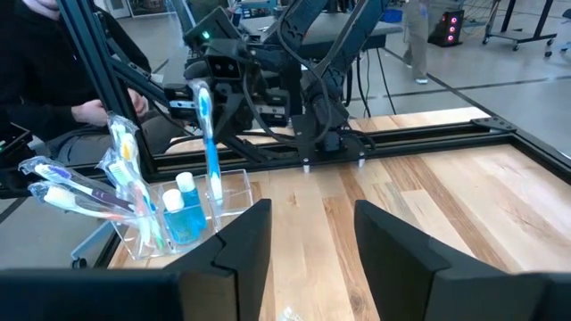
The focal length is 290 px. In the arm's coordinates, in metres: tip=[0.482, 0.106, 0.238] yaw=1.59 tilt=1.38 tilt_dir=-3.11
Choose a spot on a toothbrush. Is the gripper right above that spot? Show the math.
Toothbrush: at (54, 173)
Spot straight below the gripper: below the image
Error right in the image ≈ -0.266 m
Error up in the image ≈ 0.174 m
Image right, in the arm's axes = (cos(yaw), sin(yaw)) = (cos(1.59), sin(1.59)) = (-0.019, 1.000)
Image up, in the arm's axes = (-sin(yaw), cos(yaw)) = (-1.000, -0.019)
Move = error right * image right + error up * image up = -0.266 * (-0.019, 1.000) + 0.174 * (-1.000, -0.019) = (-0.169, -0.269) m
Goal = tip + move = (0.482, 0.106) + (-0.169, -0.269) = (0.313, -0.163) m
Distance to move = sqrt((-0.169)^2 + (-0.269)^2) = 0.318 m
Lined up (within 0.02 m)? 0.318 >= 0.02, so no
